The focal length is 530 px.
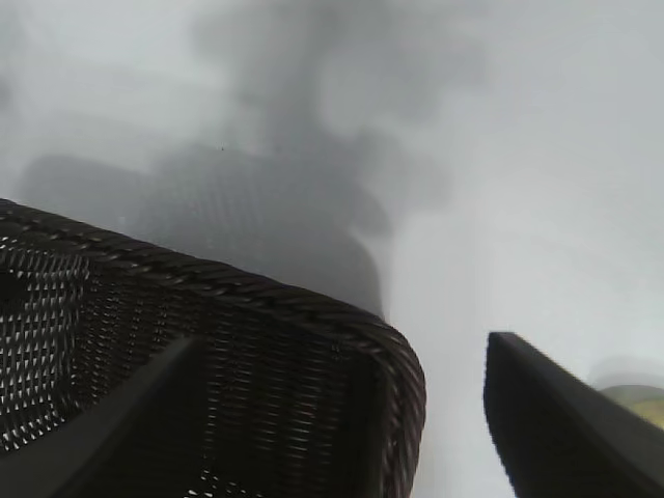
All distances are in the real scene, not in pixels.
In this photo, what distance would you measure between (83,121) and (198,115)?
9.5cm

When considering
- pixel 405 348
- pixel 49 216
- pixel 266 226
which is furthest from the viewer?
pixel 266 226

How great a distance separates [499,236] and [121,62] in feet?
0.944

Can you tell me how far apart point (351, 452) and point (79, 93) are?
0.315 m

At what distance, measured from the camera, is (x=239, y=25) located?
14.12 inches

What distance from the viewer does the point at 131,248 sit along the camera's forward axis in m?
0.252

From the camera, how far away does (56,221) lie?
27.1 centimetres

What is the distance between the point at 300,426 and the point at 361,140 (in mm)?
178

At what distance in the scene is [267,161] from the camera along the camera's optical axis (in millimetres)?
345

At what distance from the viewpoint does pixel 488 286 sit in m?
0.299

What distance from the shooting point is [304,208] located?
335mm

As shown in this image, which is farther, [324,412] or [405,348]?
[324,412]

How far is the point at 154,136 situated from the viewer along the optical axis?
0.372 metres

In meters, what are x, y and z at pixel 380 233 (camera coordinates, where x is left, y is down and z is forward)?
(-0.027, -0.002, 0.320)

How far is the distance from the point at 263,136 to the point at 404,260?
0.405 feet

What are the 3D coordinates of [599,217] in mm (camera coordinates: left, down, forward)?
(-141, -11, 286)

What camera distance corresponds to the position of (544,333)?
0.289 m

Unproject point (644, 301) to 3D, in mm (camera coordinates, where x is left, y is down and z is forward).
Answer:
(-159, 33, 277)

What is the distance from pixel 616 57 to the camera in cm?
29.0

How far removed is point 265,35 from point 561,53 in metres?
0.183

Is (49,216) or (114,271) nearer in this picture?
(49,216)

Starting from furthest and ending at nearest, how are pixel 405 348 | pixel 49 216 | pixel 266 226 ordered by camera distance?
pixel 266 226
pixel 49 216
pixel 405 348
